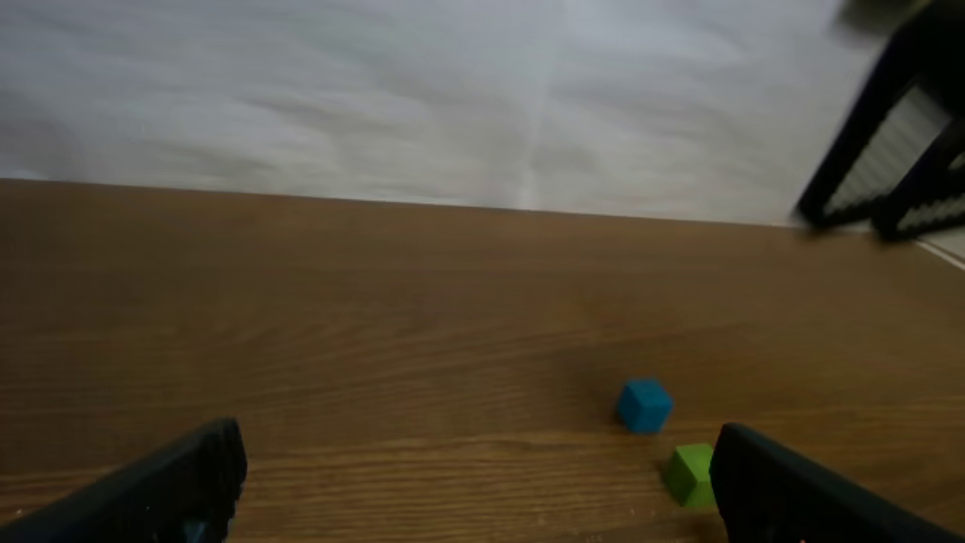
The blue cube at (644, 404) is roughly 4 centimeters across.
